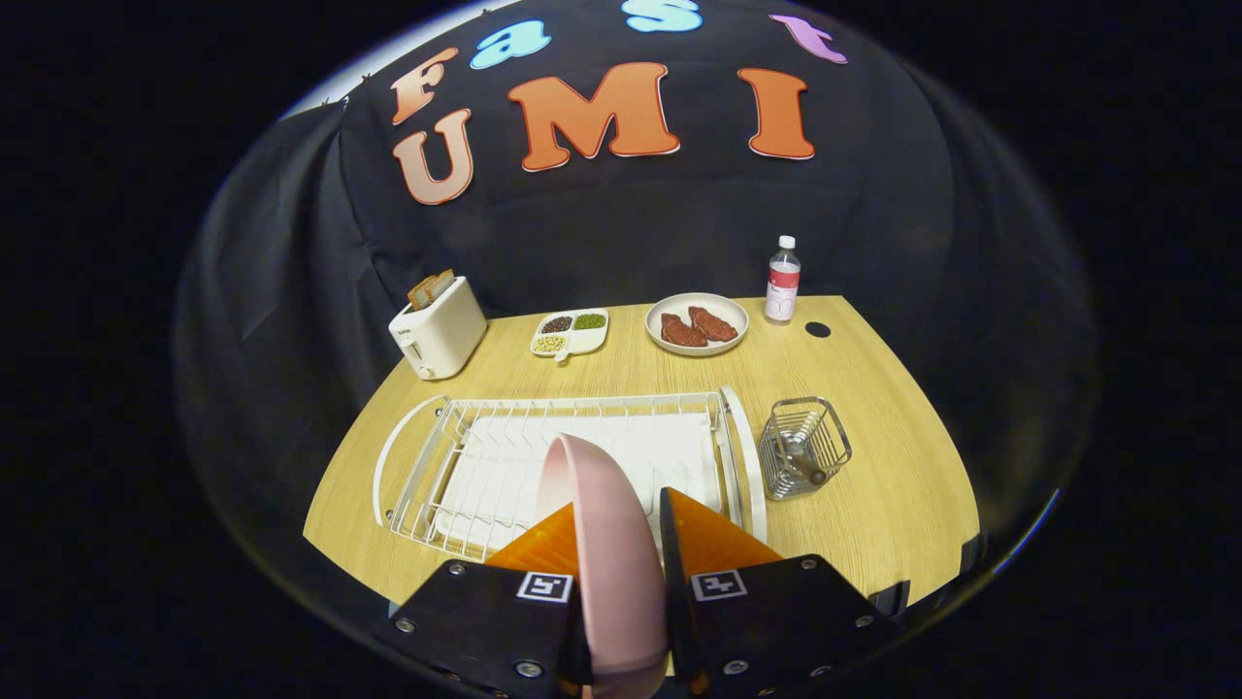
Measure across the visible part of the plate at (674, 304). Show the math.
Real size ~ 19.3 cm
Edge pixels: (645, 324), (748, 324)
Size in pixels = 748 - 645 = 103 px
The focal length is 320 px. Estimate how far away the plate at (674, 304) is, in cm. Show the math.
Distance from the camera = focal length * real size / size in pixels = 320 * 19.3 / 103 = 60.0 cm
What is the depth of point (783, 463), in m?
0.267
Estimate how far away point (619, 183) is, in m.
0.562
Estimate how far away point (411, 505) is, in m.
0.322
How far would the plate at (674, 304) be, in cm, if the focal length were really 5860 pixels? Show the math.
Distance from the camera = focal length * real size / size in pixels = 5860 * 19.3 / 103 = 1098.0 cm
